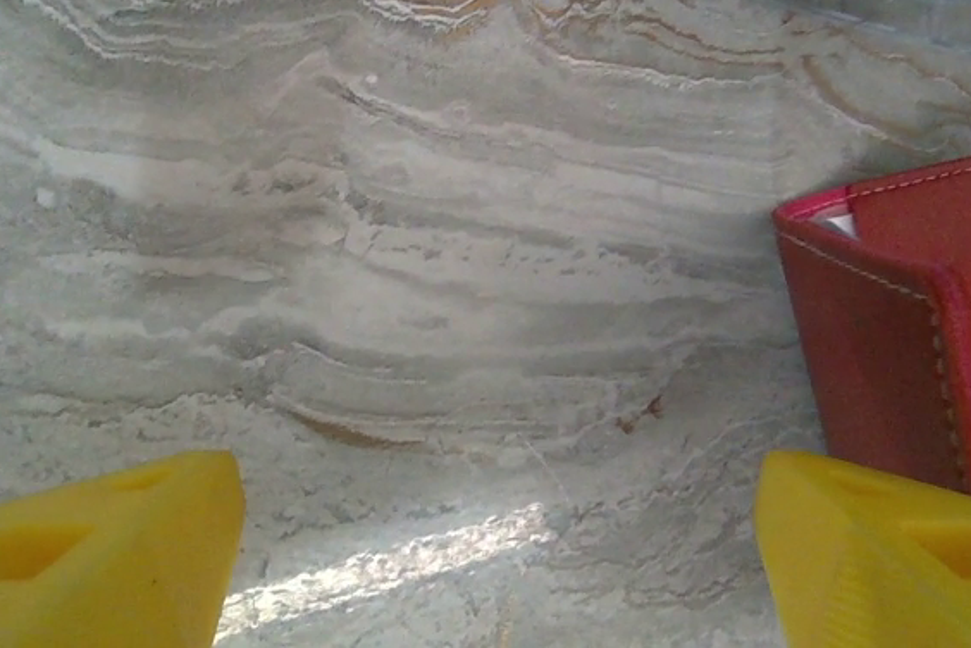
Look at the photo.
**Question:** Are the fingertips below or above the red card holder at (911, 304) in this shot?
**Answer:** below

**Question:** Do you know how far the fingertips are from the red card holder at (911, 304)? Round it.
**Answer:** 6 centimeters

